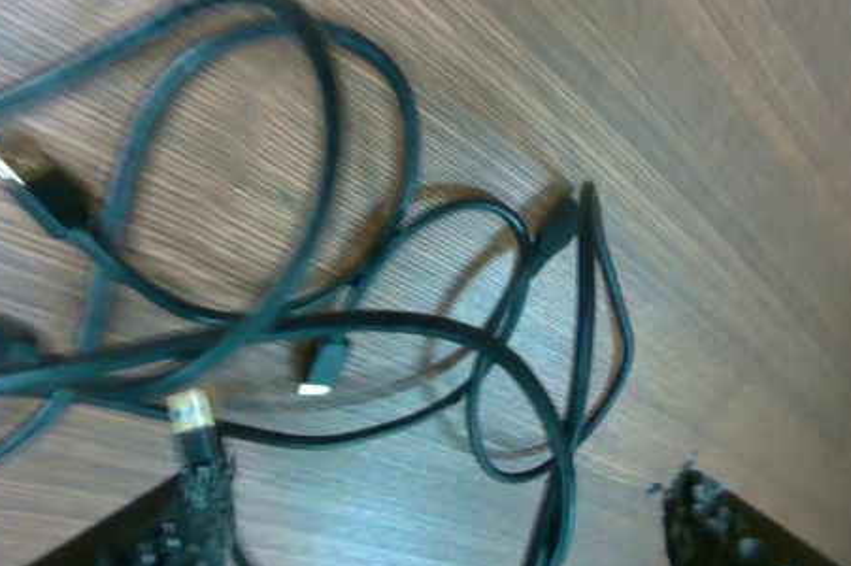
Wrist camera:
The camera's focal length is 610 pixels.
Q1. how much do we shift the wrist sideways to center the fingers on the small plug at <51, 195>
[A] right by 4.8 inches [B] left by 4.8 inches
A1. [B] left by 4.8 inches

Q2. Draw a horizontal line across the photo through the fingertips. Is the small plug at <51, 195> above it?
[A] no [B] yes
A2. [B] yes

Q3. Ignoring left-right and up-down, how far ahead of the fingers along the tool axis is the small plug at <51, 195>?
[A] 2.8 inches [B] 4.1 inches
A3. [B] 4.1 inches

